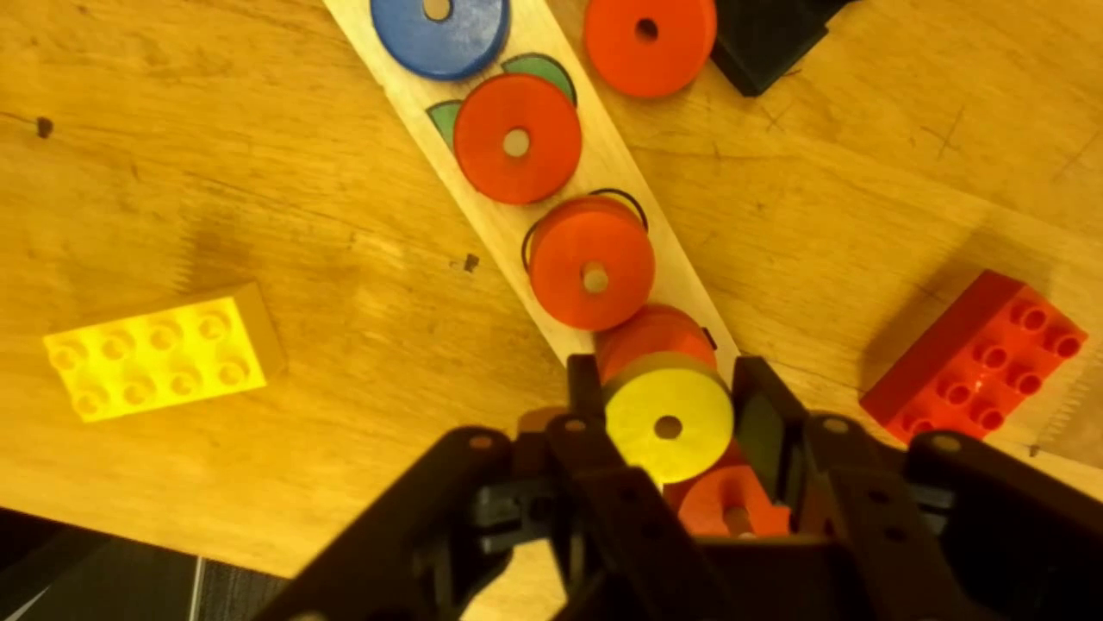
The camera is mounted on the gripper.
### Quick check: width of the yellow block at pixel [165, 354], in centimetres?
3.1

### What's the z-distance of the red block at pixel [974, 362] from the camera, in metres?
0.207

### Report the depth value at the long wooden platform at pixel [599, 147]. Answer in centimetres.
19.2

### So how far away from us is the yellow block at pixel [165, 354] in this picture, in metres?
0.199

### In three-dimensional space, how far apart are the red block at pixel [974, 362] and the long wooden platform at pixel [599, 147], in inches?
5.6

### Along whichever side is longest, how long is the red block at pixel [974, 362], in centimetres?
6.2

